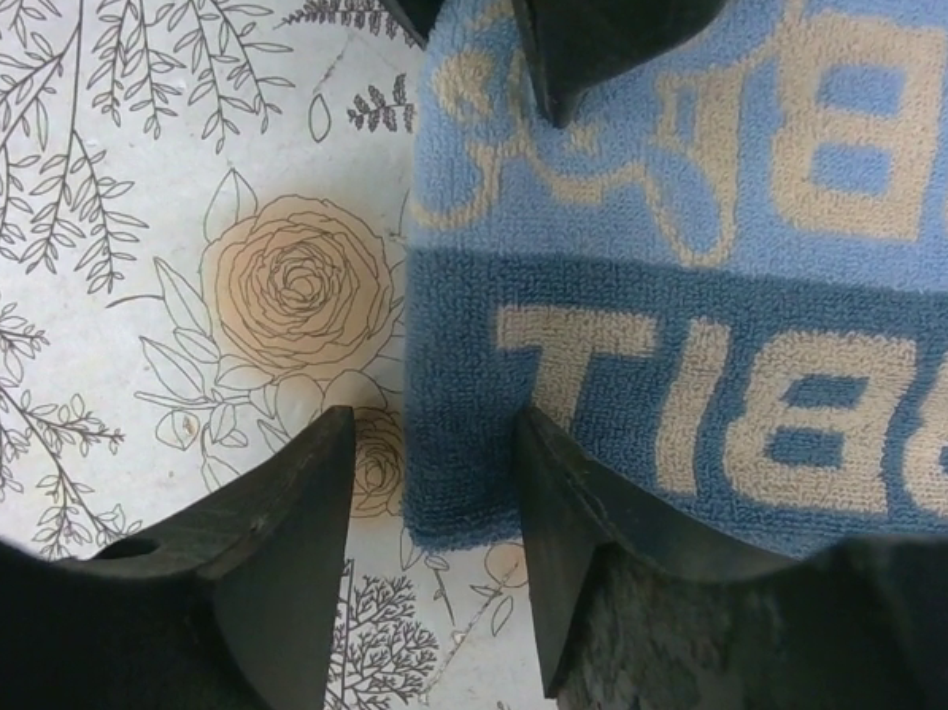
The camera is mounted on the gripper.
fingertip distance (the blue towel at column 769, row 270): 0.076 m
